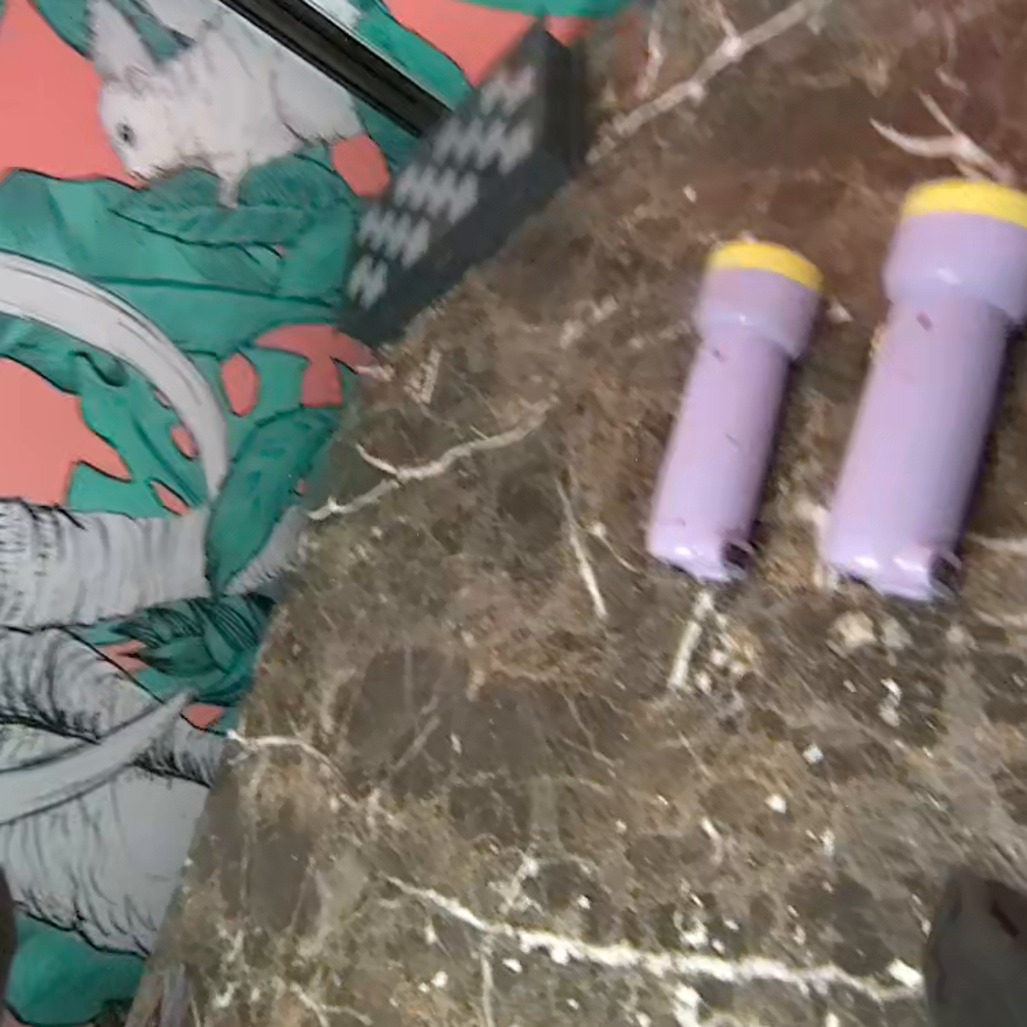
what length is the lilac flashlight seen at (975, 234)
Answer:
Maybe 4.8 inches.
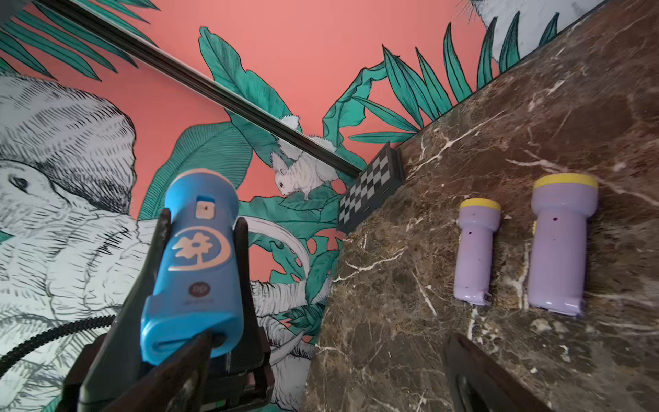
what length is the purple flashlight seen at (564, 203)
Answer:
Maybe 4.7 inches.
